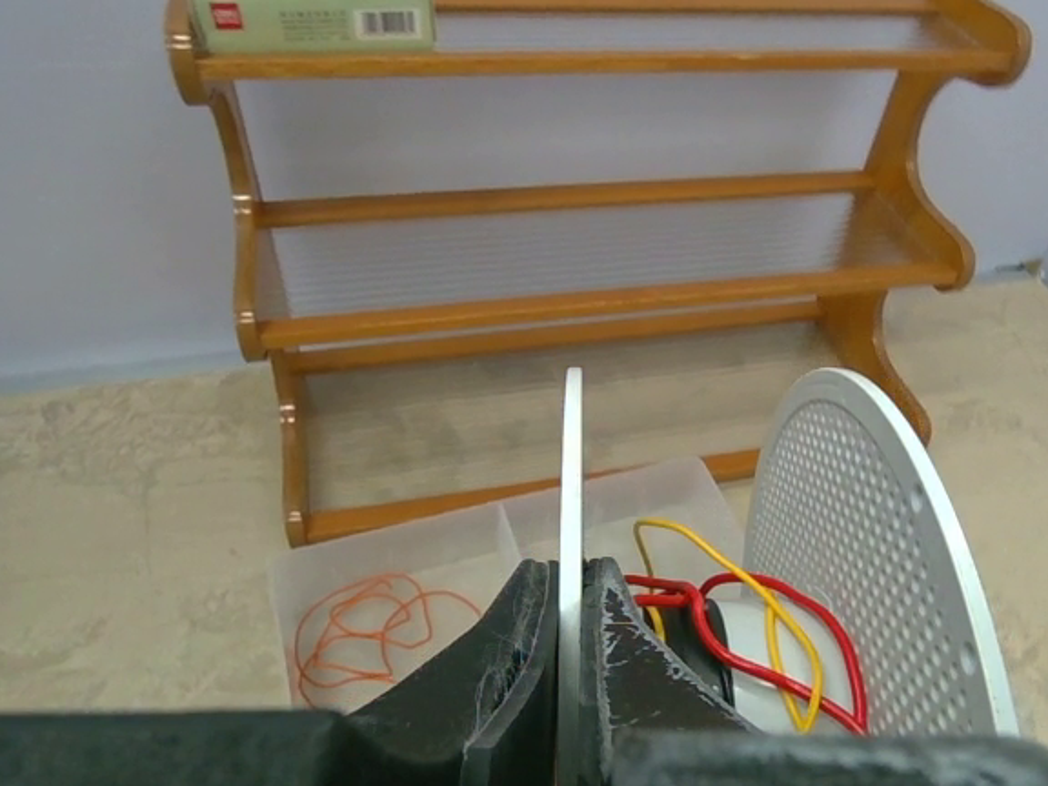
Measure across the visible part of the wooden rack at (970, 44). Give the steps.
True size ≈ 48.7 cm
Edge pixels: (235, 272), (972, 272)
Apparent size = 972 − 235 = 737 px
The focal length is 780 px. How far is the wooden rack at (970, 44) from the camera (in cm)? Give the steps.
Distance from the camera = focal length × true size / apparent size = 780 × 48.7 / 737 = 51.5 cm
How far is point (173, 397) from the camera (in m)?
0.613
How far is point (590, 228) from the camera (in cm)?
60.5
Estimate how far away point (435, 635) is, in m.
0.495
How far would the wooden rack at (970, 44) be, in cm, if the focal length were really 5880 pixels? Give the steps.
Distance from the camera = focal length × true size / apparent size = 5880 × 48.7 / 737 = 388.5 cm
